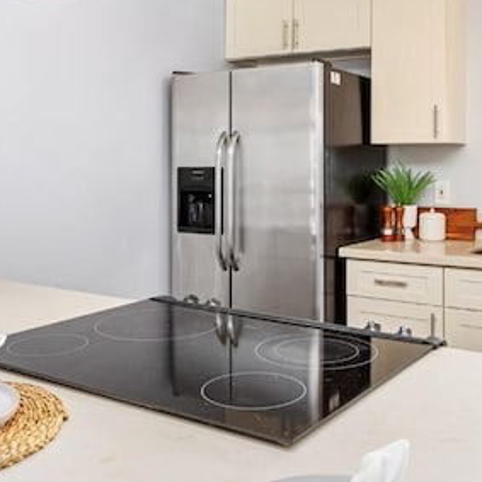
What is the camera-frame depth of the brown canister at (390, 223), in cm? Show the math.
Edge pixels: (392, 205), (391, 241)
Actual size parallel to the image plane: about 18.0 cm
Size in pixels = sqrt((392 - 391)^2 + (241 - 205)^2) = 36 px
Focal length: about 640 px
Distance from the camera = focal length * actual size / size in pixels = 640 * 18.0 / 36 = 320.0 cm
